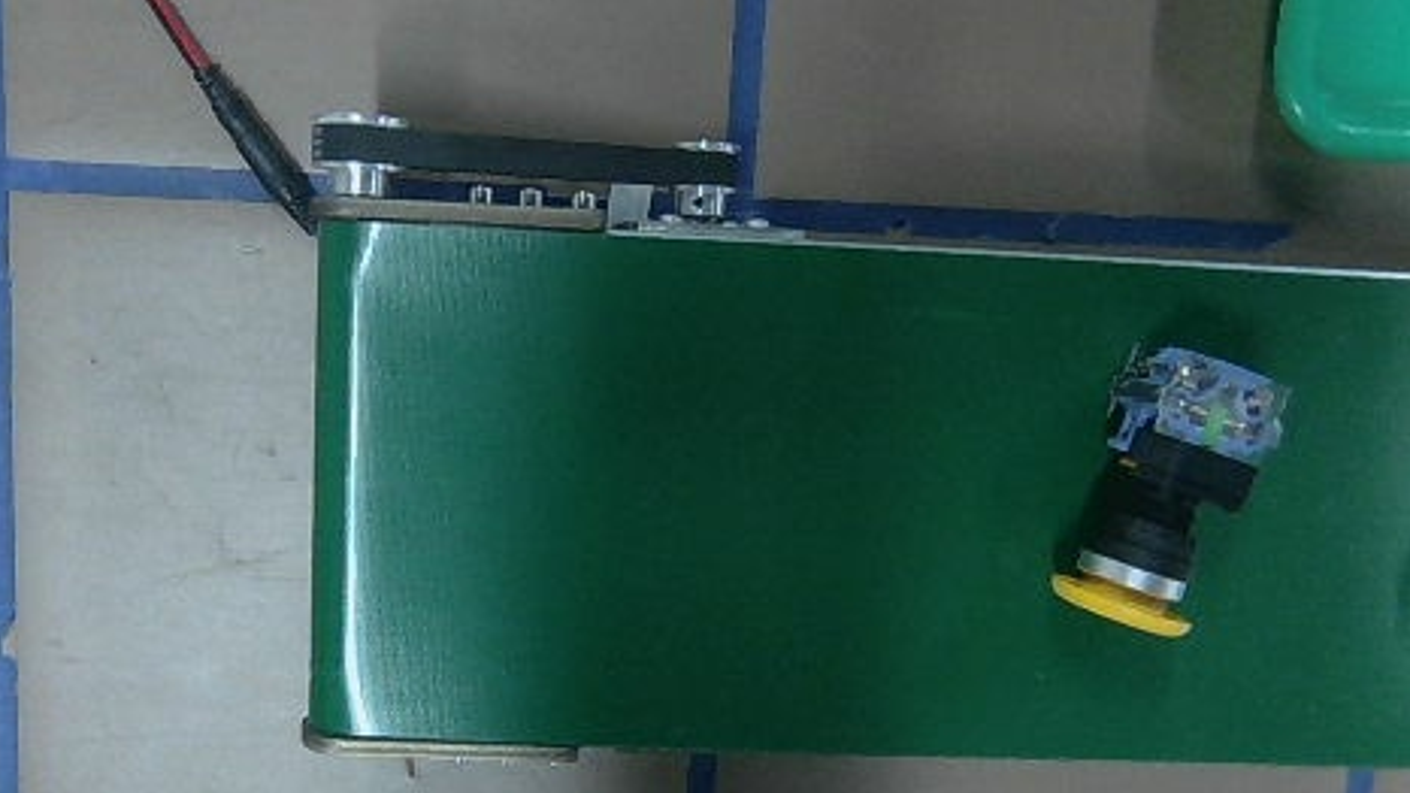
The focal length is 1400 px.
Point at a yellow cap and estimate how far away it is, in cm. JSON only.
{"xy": [1090, 594], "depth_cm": 39.8}
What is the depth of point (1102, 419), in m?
0.401
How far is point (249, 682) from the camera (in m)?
0.478
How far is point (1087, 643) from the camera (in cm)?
41.1
